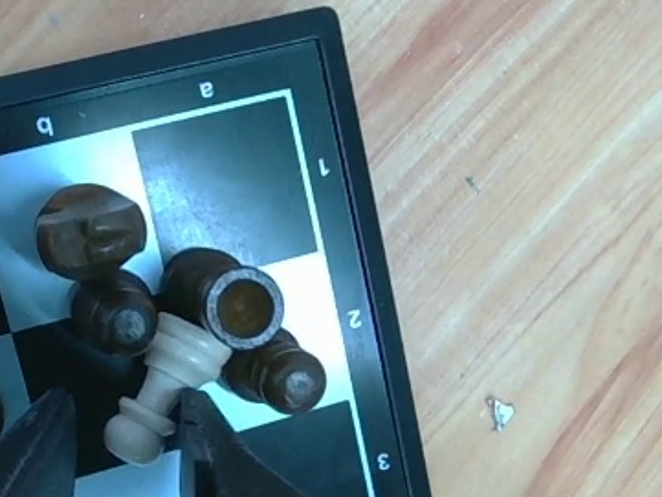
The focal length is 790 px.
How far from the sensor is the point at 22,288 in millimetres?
142

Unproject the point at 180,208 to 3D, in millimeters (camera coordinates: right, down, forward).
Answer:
(-29, -8, 153)

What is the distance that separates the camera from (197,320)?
0.138 m

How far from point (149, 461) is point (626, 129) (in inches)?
5.40

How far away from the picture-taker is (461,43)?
0.191 meters

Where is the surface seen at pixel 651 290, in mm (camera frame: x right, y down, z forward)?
(76, 11, 212)

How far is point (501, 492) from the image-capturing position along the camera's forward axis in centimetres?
20.1

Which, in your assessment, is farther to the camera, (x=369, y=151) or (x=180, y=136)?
(x=369, y=151)

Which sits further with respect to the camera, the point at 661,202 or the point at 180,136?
the point at 661,202

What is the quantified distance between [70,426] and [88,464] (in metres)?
0.029

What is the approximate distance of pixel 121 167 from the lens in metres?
0.148

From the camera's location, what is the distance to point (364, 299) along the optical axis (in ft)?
0.551

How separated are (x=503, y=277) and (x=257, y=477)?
0.370 feet

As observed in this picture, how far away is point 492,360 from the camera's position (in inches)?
7.78

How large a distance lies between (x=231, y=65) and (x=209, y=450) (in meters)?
0.080

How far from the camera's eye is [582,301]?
0.674 ft

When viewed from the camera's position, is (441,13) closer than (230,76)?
No
